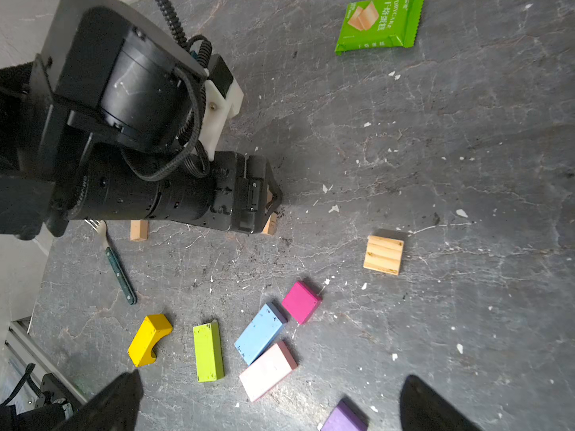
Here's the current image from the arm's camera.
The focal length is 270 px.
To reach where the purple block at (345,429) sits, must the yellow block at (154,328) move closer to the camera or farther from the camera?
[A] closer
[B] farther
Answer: [A]
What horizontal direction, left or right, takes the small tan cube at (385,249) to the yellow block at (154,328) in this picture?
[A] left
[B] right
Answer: [A]
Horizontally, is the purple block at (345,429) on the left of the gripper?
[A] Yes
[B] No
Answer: [B]
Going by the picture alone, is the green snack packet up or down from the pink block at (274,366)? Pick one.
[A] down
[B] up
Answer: [B]
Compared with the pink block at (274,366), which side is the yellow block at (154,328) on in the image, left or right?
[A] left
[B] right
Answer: [A]
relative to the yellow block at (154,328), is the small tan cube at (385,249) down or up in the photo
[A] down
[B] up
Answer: [B]
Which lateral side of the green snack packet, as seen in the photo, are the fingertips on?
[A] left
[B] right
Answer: [A]
